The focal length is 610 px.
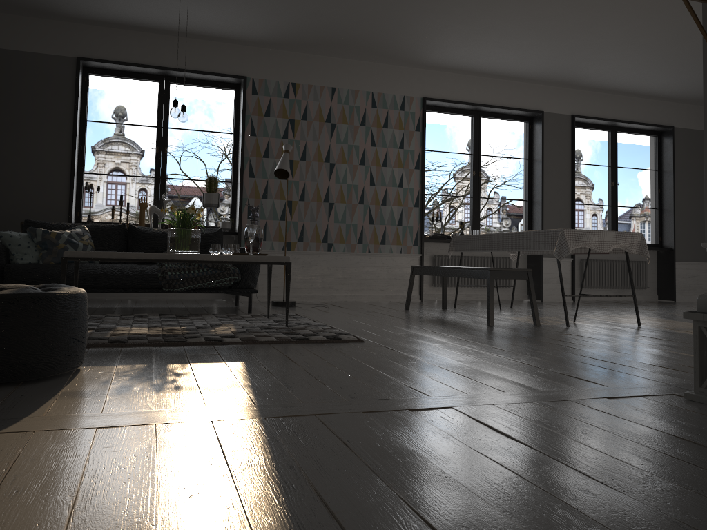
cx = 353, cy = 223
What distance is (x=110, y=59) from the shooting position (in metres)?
6.73

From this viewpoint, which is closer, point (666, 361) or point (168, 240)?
point (666, 361)

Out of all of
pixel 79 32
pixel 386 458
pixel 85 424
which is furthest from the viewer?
pixel 79 32

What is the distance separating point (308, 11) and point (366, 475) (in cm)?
553

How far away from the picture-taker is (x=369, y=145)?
25.1 feet

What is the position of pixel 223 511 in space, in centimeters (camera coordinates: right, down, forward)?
(-25, 55, 116)

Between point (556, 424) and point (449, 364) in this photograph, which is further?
point (449, 364)

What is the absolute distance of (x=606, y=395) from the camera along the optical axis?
7.53 ft

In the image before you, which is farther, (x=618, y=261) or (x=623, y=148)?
(x=623, y=148)

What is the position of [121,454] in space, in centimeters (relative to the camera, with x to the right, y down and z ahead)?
(-56, 56, 148)

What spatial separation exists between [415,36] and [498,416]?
218 inches

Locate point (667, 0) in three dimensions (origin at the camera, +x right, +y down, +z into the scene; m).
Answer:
(2.94, -2.09, 5.73)

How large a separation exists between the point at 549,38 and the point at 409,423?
5.95 meters

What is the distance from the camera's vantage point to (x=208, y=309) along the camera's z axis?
226 inches

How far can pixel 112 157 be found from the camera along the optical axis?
35.7 m

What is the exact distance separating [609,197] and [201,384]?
8.07 meters

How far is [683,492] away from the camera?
1.32 m

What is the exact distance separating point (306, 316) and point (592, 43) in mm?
4485

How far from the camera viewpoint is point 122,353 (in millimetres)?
3026

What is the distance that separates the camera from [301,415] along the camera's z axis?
1892 millimetres

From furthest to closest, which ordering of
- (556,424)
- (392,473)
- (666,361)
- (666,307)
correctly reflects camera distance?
(666,307)
(666,361)
(556,424)
(392,473)

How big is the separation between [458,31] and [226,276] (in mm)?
3630

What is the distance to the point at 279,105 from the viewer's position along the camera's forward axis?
730 cm
